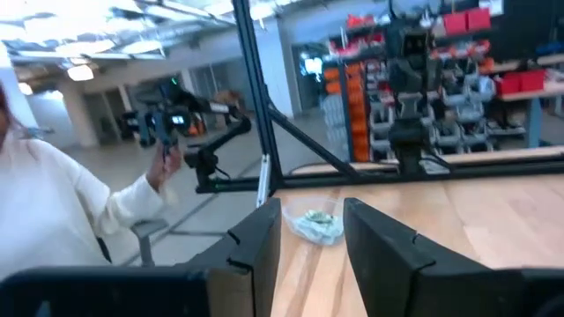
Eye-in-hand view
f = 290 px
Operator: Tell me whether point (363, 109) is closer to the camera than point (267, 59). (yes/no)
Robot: Yes
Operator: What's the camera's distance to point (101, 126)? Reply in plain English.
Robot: The depth is 5.00 m.
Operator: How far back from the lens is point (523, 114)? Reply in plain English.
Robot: I'd say 2.21 m.
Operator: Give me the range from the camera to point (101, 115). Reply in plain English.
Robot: Maybe 4.97 m.
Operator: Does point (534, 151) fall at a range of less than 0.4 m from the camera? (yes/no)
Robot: No
